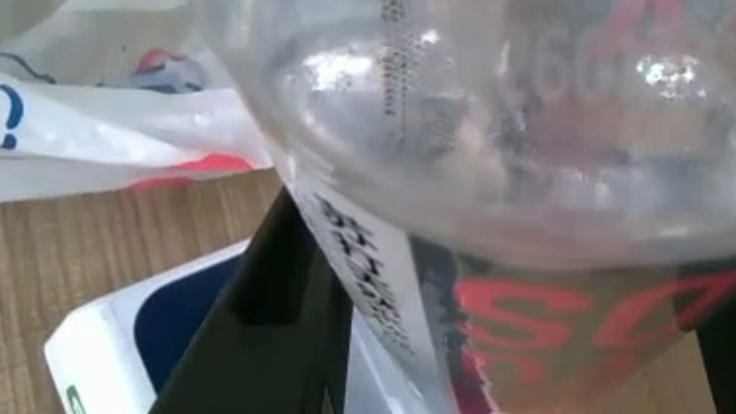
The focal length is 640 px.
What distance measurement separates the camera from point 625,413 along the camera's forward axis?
0.27 m

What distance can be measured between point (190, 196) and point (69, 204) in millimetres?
36

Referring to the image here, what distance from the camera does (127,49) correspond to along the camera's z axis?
0.747 ft

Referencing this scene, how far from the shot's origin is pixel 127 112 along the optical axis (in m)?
0.15

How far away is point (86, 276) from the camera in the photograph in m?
0.21

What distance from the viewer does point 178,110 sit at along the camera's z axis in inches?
6.14

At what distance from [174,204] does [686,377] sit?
0.785ft

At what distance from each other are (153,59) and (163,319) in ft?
0.35

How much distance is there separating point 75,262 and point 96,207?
0.062 feet

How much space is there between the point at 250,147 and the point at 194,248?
0.223 feet

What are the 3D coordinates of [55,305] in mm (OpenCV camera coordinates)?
(-92, 29, 204)

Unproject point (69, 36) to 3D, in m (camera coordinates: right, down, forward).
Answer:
(-0.098, -0.057, 0.221)

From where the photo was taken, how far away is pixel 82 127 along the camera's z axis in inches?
5.81

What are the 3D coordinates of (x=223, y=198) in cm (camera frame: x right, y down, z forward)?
(-5.0, -0.4, 23.3)

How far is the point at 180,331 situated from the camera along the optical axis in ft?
0.53

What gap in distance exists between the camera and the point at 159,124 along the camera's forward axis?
15.4cm

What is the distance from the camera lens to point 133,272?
8.44 inches
